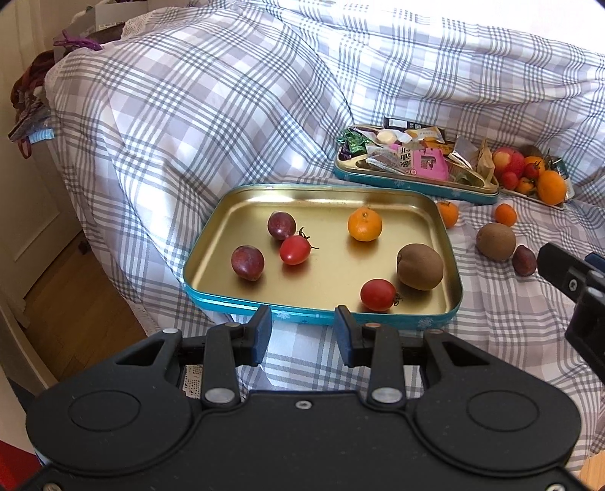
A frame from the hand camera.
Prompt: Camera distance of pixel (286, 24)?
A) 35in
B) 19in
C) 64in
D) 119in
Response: B)

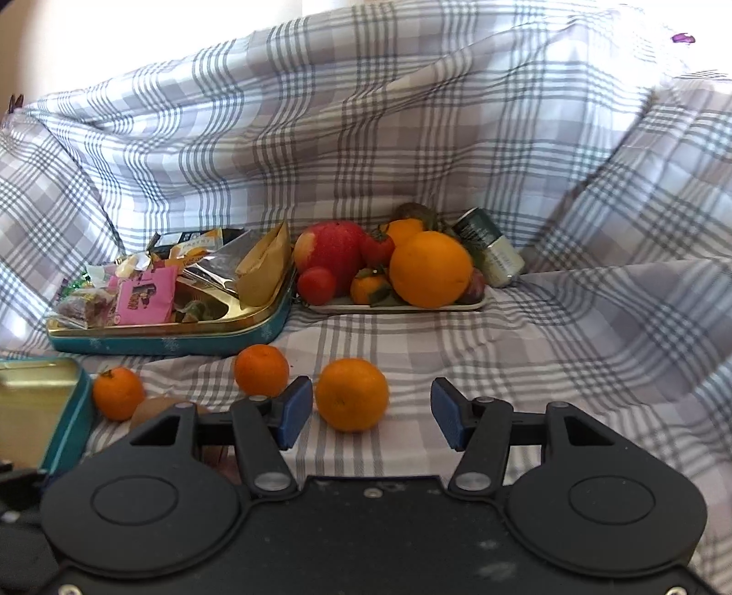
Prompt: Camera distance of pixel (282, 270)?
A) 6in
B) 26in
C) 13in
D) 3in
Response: C)

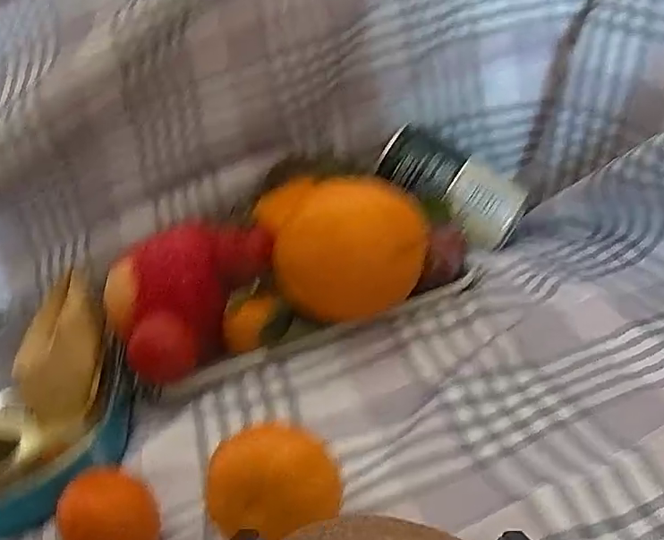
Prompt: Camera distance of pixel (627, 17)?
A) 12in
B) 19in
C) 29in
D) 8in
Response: A)

